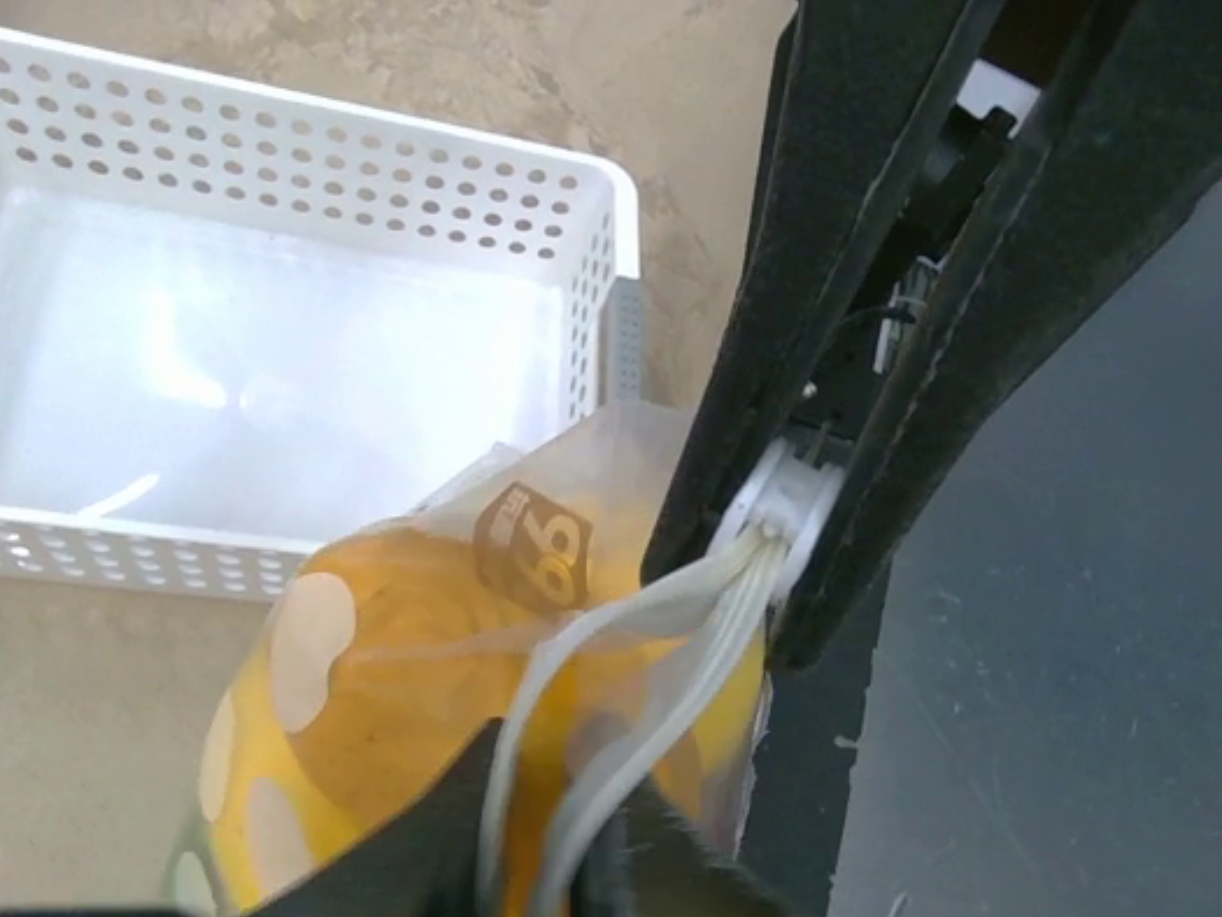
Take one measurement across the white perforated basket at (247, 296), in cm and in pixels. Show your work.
Actual size: about 21.4 cm
Edge pixels: (147, 588), (254, 85)
Size in the image = sqrt((254 - 147)^2 + (588 - 85)^2) = 514 px
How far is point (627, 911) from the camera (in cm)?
7.7
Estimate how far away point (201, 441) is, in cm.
43.5
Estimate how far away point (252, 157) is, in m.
0.445
